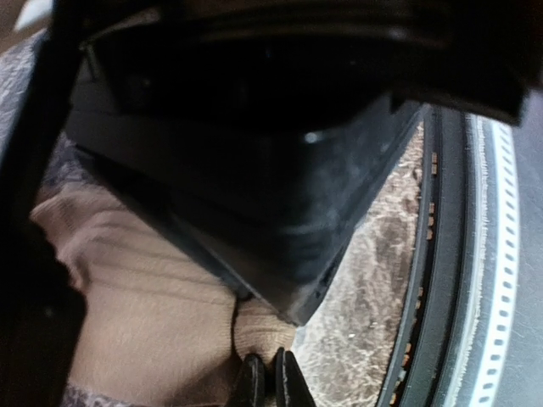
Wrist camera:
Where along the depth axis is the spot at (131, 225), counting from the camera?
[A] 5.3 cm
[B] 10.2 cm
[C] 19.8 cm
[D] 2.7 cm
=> [B]
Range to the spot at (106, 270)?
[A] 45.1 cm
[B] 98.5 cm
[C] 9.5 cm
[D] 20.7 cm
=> [C]
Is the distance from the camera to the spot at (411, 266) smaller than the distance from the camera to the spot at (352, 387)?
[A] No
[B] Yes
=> [A]
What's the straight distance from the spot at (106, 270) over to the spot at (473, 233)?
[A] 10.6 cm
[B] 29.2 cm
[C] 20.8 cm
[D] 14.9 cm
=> [C]
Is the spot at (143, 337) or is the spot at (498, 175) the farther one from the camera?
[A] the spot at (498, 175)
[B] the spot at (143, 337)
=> [A]
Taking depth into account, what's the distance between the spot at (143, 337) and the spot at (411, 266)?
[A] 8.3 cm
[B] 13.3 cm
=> [B]
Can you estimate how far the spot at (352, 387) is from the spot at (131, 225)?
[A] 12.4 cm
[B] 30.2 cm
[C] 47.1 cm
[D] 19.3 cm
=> [A]
